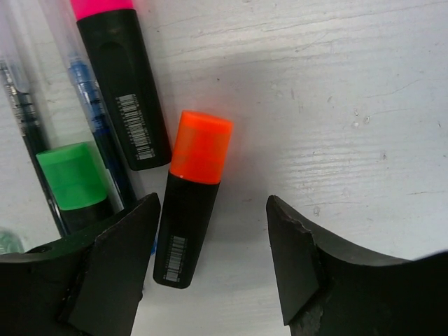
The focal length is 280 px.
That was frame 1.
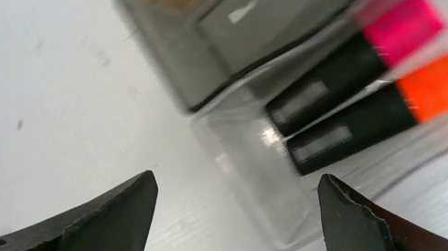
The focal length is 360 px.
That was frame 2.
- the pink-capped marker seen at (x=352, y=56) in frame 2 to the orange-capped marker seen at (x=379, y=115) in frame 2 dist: 35 millimetres
